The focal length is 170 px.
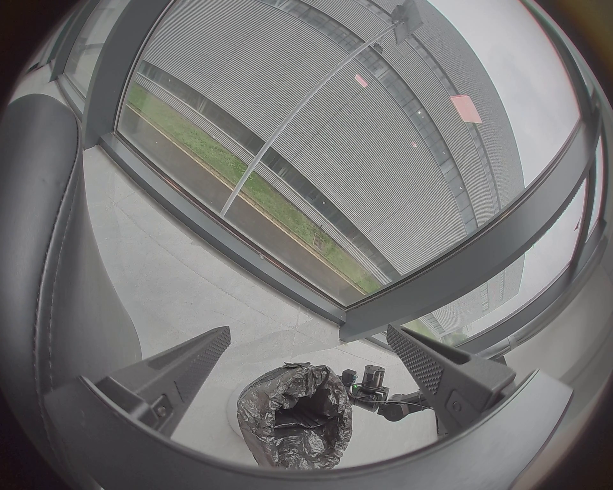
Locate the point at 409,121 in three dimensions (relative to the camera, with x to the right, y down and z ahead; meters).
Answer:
(0.269, -0.325, 0.324)

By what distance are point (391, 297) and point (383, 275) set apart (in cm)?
10.8

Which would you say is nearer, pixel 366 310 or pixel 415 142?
pixel 415 142

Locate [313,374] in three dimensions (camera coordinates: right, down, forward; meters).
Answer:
(0.014, 0.263, 0.284)

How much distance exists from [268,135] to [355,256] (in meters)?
0.506

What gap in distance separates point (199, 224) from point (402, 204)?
2.218 ft

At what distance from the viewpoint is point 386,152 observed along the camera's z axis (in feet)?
1.266

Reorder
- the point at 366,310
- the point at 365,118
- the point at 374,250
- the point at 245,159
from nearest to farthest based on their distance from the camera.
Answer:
the point at 365,118
the point at 245,159
the point at 374,250
the point at 366,310

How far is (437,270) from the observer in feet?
1.805

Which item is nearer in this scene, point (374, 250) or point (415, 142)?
point (415, 142)

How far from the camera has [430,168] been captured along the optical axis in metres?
0.387

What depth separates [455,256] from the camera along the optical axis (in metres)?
0.516

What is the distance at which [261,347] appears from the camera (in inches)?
18.66

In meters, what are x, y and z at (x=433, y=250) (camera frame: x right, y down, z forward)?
(0.504, 0.021, 0.561)

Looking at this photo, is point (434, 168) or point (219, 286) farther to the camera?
point (219, 286)

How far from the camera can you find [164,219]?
45.6cm

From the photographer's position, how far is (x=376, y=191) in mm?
458

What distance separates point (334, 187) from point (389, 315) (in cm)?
54.8

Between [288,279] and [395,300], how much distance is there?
0.459 meters

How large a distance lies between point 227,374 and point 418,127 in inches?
33.19

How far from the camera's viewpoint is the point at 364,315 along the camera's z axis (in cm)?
70.5

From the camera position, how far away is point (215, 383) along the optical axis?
32.0 centimetres

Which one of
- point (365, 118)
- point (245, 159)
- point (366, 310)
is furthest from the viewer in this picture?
point (366, 310)
